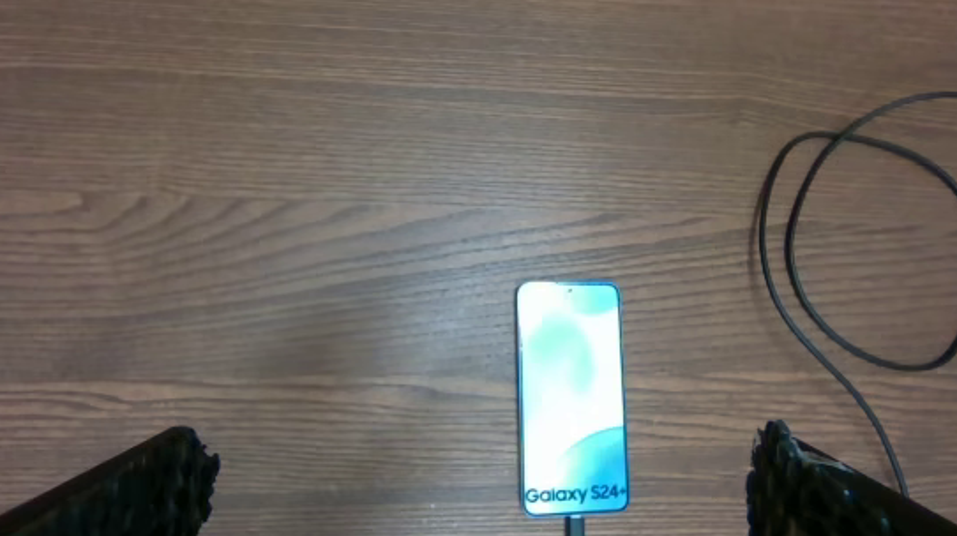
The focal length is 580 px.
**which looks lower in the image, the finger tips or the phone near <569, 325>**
the finger tips

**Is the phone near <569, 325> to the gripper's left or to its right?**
right

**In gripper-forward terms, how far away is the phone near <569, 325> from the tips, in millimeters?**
approximately 274 mm

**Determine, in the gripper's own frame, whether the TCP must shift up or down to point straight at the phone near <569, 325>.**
down

